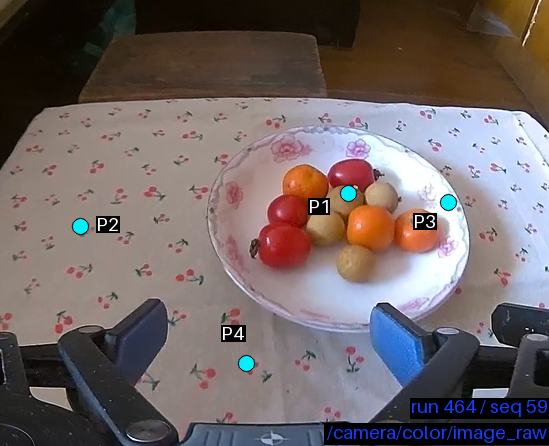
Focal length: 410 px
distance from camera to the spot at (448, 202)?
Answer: 0.292 m
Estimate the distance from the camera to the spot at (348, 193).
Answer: 0.292 m
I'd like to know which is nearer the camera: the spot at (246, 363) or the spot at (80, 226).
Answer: The spot at (246, 363)
